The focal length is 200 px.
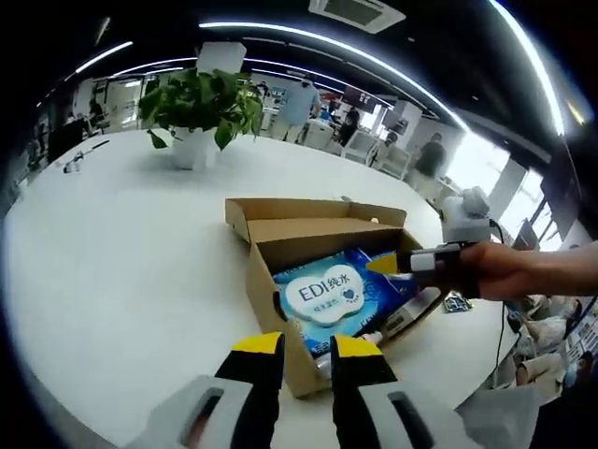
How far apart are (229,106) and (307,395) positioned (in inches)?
22.73

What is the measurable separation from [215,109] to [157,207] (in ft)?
0.839

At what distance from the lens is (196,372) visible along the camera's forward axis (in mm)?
151

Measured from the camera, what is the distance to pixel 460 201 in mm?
195

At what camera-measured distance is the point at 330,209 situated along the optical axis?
17.09 inches

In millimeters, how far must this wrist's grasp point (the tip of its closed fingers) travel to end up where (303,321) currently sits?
90

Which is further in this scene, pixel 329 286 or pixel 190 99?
pixel 190 99

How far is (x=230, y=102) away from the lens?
36.3 centimetres

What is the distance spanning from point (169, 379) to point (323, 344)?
17.7cm

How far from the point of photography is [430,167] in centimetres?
267.6

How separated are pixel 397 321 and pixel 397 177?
331.0 centimetres

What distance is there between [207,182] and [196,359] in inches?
15.91

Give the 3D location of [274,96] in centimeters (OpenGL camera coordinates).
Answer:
(-86.2, 376.2, -396.4)

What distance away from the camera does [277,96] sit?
3983 millimetres

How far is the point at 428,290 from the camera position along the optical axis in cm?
27.2

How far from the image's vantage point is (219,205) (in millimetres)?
375

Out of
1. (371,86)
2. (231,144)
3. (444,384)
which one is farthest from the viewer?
(371,86)

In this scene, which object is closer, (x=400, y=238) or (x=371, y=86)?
(x=400, y=238)

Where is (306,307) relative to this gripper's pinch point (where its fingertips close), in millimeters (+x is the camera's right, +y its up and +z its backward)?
(0, -22, -94)

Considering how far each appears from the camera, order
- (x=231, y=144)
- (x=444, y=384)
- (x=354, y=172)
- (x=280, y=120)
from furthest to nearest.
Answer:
(x=280, y=120), (x=354, y=172), (x=231, y=144), (x=444, y=384)

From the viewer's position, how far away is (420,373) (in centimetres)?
21.8

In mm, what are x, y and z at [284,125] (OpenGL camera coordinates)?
(-328, 1657, -2400)

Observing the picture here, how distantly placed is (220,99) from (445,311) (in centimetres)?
70.3

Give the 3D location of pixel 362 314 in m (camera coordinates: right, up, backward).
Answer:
(0.068, -0.088, -0.229)

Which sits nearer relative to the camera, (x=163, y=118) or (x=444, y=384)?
(x=444, y=384)

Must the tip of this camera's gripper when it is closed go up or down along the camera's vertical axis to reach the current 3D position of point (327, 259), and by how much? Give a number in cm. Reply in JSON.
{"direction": "up", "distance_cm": 2.8}

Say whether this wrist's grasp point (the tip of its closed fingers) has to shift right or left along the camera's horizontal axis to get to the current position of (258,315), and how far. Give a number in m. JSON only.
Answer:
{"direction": "left", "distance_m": 0.055}
